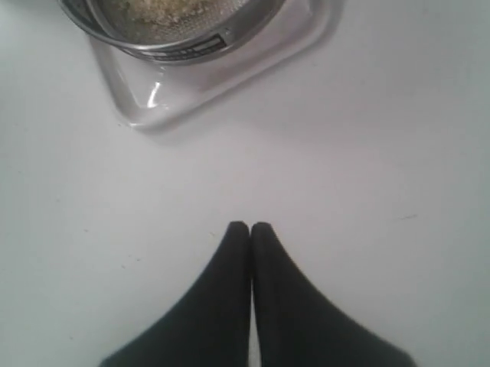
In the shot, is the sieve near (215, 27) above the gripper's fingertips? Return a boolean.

True

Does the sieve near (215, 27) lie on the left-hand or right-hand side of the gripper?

Left

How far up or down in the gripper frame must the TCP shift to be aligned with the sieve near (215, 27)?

Up 70 mm

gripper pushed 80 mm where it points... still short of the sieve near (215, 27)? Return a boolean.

True

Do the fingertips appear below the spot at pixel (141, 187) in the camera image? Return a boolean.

True

